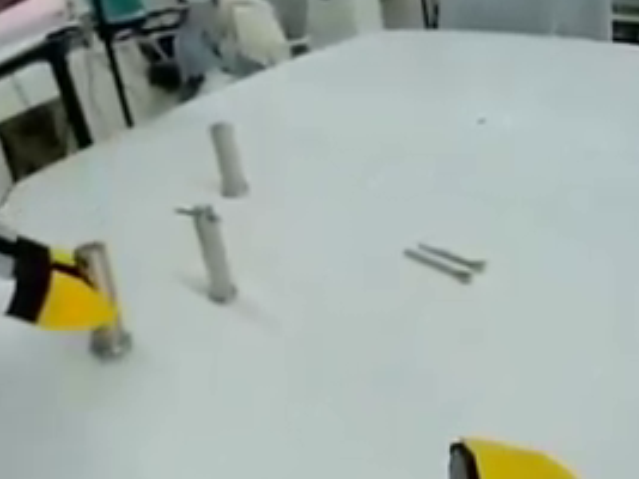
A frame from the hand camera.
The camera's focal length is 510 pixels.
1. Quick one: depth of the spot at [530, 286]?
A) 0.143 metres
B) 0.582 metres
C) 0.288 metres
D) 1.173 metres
C)
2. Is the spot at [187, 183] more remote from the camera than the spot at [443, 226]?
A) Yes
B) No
A)
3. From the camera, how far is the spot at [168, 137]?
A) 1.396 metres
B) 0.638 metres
B)
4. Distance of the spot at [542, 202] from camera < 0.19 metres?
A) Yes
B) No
B)
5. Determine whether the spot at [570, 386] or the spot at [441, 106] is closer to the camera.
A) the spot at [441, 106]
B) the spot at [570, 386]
B)
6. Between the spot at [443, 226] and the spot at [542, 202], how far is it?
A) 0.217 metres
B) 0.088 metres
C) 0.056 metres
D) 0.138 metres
B)
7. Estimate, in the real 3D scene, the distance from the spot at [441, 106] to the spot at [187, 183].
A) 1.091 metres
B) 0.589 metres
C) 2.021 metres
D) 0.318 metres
D)
